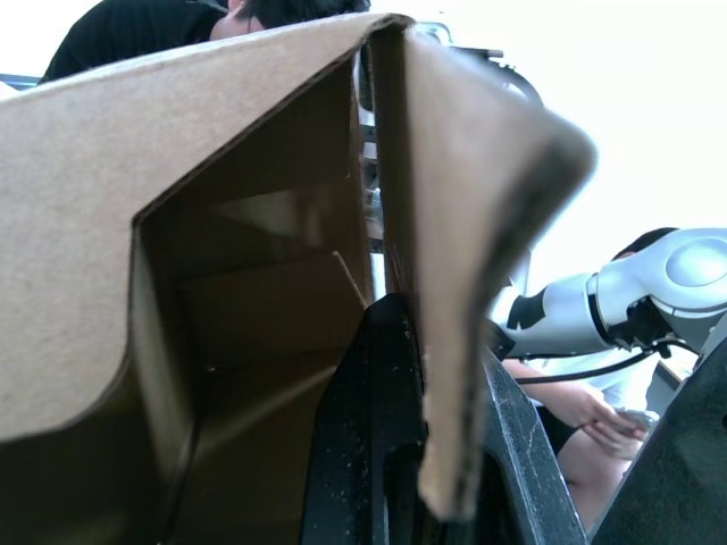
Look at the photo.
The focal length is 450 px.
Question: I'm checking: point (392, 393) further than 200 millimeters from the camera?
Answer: no

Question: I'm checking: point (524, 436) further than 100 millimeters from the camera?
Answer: no

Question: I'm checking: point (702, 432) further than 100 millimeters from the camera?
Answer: yes

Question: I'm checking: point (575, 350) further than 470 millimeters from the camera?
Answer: no

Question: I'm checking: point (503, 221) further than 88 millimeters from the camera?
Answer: no

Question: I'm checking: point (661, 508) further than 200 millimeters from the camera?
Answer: yes

